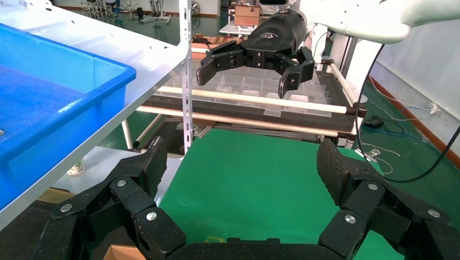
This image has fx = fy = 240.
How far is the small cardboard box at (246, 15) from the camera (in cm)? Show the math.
Physical span ≈ 34.4 cm
Opposite edges: (235, 15), (259, 16)
Apparent span = √((259 − 235)² + (16 − 15)²) = 24 px
Distance from the camera = focal length × physical span / apparent span = 240 × 34.4 / 24 = 344.0 cm
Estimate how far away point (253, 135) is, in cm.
82.3
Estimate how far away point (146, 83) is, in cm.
44.2
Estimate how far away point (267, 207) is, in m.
0.581
